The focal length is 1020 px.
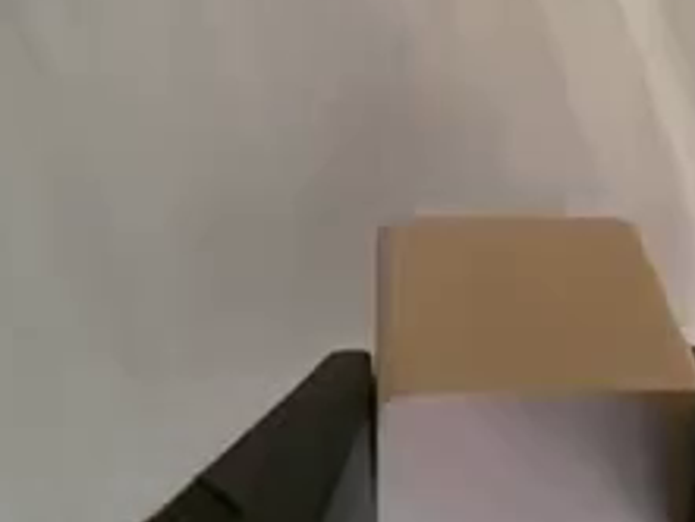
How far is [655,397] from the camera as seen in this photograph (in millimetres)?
88

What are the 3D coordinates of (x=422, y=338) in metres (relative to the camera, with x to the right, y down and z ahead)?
(0.007, 0.007, 0.096)

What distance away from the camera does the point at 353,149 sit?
7.87 inches

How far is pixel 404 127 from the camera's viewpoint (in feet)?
0.652

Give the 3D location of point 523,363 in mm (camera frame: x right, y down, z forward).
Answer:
(16, 9, 91)

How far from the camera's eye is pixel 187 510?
7.2 centimetres

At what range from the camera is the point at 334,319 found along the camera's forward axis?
0.203m

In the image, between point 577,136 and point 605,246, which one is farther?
point 577,136

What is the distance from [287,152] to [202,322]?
38 millimetres

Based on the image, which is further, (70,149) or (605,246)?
(70,149)

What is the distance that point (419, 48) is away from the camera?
197 mm

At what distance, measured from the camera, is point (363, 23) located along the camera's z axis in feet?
0.648

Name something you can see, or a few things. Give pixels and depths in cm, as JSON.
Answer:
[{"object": "tan block", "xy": [511, 316], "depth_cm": 9.8}]

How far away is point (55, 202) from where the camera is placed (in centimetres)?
20.6

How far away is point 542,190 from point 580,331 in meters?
0.106

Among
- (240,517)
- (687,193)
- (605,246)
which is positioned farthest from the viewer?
(687,193)

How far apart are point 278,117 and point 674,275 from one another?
0.275 feet
